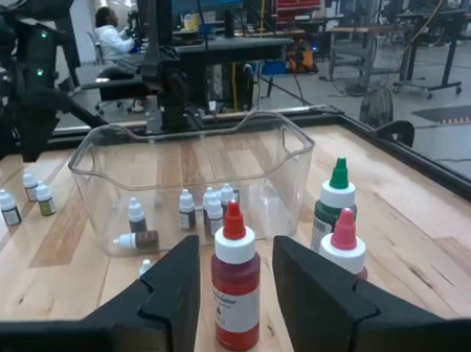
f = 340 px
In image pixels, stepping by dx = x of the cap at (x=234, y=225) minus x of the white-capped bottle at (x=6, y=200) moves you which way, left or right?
Right

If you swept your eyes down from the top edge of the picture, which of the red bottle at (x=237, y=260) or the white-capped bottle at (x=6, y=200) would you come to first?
The white-capped bottle

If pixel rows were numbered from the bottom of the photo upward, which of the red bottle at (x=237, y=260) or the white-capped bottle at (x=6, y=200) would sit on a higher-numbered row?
The white-capped bottle

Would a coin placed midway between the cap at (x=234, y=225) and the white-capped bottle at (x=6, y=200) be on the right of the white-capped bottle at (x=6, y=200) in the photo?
Yes

